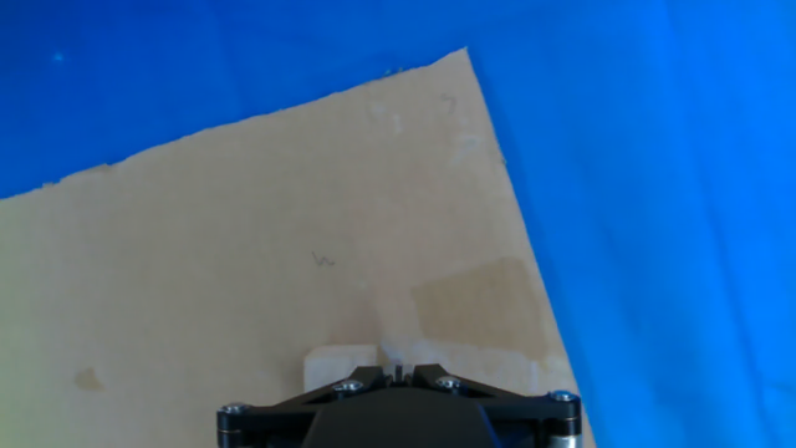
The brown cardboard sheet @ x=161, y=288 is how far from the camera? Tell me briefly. The estimated depth of the brown cardboard sheet @ x=161, y=288 from the camera is 11.6 in.
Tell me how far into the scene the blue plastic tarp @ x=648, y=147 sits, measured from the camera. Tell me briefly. The depth of the blue plastic tarp @ x=648, y=147 is 11.4 in.
